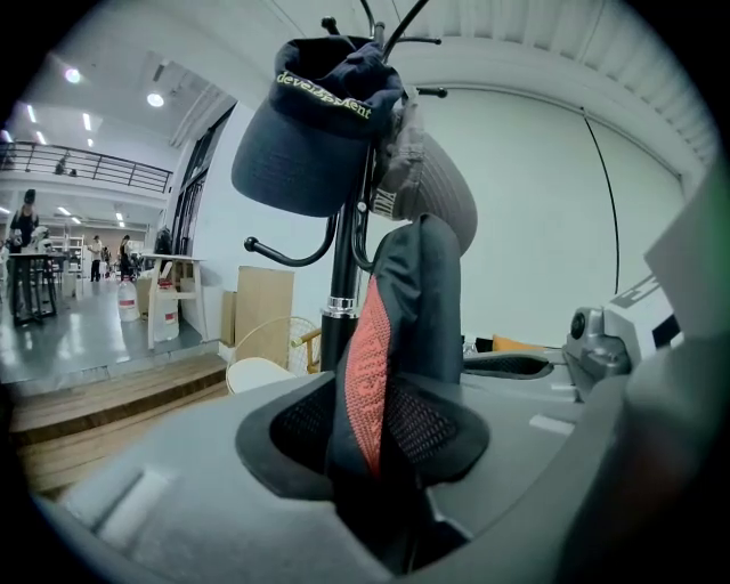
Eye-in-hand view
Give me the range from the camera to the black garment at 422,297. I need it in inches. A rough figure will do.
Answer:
approx. 4 in
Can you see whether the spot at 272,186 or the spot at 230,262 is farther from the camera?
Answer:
the spot at 230,262
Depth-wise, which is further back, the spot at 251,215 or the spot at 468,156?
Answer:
the spot at 251,215
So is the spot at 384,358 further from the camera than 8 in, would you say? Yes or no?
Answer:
no
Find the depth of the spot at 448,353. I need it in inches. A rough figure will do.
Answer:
approx. 3 in
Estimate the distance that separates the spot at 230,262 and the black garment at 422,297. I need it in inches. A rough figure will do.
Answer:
approx. 67 in
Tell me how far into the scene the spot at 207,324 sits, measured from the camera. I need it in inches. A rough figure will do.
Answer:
approx. 48 in
